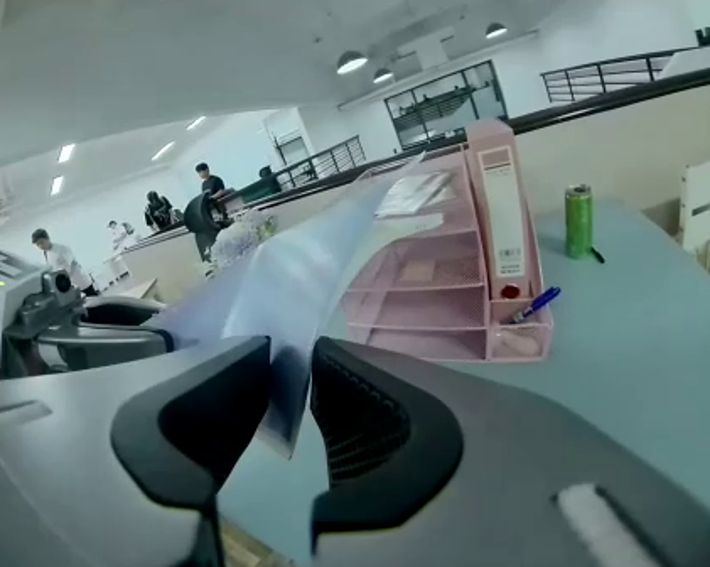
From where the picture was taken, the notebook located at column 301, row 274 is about 0.12 m away.
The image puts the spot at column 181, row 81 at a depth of 1.86 m.
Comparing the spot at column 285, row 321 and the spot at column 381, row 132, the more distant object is the spot at column 381, row 132.
